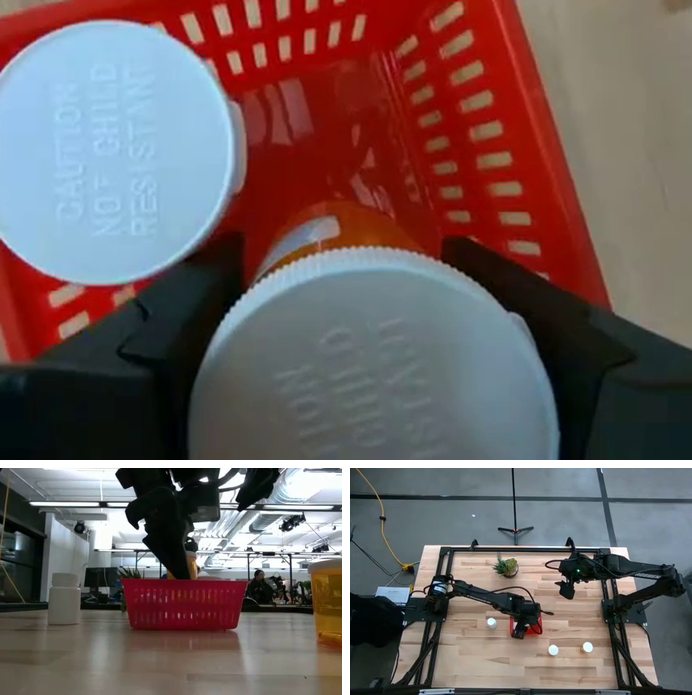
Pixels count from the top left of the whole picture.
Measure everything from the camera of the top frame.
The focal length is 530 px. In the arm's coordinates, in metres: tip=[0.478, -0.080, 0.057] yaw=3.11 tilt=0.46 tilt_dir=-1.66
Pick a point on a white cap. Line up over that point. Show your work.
White cap: at (365, 363)
Spot straight below the gripper: (351, 264)
Offset right in the picture: about -0.003 m
Offset up in the picture: about -0.008 m
Picture right, in the arm's axes = (cos(yaw), sin(yaw)) = (cos(3.11), sin(3.11)) = (-1.000, 0.032)
Picture up, in the arm's axes = (-sin(yaw), cos(yaw)) = (-0.032, -1.000)
Move = offset right * picture right + offset up * picture up = -0.003 * (-1.000, 0.032) + (-0.008) * (-0.032, -1.000) = (0.003, 0.008) m
Goal = tip + move = (0.478, -0.080) + (0.003, 0.008) = (0.481, -0.072) m
Length of the move = sqrt(0.003^2 + 0.008^2) = 0.009 m
Lined up already (within 0.02 m)? 0.009 < 0.02, so yes
